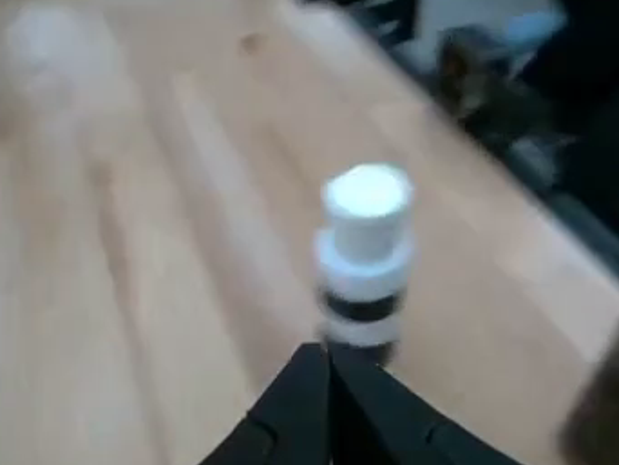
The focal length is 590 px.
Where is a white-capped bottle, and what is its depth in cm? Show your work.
Pixel: (364, 245)
Edges: (317, 264), (409, 264)
Size in the image = 409 - 317 = 92 px
Actual size ~ 3.2 cm
Depth = focal length * actual size / size in the image = 590 * 3.2 / 92 = 20.5 cm
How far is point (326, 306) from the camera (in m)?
0.225
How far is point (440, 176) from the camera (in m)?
0.354
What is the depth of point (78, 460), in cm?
24.6
